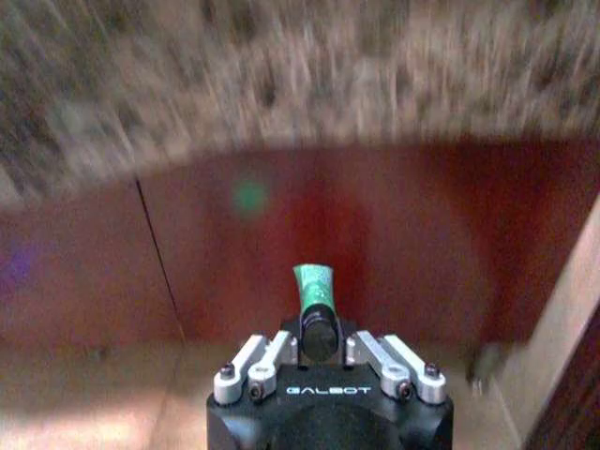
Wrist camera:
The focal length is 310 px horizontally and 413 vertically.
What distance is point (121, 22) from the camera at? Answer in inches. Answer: 13.7 in
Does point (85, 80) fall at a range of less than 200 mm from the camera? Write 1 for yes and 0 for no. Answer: 0
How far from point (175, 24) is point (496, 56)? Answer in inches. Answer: 15.3 in
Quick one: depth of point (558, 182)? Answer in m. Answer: 0.483 m
